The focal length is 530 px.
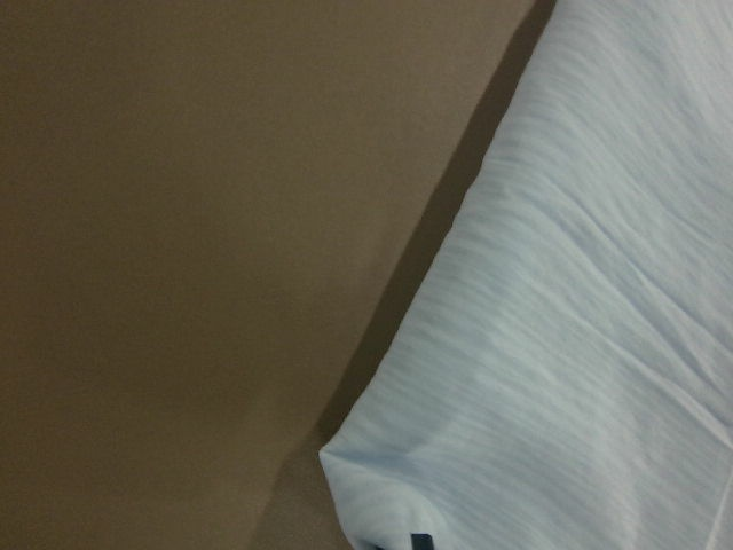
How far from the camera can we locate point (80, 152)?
0.487 ft

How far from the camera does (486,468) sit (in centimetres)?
17.3

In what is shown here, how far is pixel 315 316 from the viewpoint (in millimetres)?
167

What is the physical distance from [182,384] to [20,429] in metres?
0.043

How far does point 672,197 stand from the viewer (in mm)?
199

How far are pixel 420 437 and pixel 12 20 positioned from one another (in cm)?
16.6

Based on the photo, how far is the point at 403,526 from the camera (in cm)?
15.4

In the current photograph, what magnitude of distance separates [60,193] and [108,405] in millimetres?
60

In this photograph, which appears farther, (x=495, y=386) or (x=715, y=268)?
(x=715, y=268)

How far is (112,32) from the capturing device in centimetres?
15.1

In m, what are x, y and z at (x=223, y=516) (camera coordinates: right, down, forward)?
(-0.042, 0.071, 0.158)

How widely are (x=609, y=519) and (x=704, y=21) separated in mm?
198

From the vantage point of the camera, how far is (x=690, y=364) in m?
0.202

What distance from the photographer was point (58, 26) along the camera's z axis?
0.483 ft

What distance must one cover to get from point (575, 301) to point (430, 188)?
0.206 ft

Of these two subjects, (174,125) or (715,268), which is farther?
(715,268)

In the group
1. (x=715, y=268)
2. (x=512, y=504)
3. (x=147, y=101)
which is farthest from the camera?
(x=715, y=268)

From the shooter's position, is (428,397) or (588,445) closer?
(428,397)

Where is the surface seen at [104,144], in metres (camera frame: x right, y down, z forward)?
(-0.074, -0.038, 0.150)

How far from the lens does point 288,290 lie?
16.4cm

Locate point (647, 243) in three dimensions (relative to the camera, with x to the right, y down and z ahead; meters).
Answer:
(0.102, -0.013, 0.193)

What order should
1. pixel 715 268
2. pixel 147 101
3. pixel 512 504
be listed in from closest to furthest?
pixel 147 101, pixel 512 504, pixel 715 268

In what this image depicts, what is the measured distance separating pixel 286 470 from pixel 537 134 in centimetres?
13.4
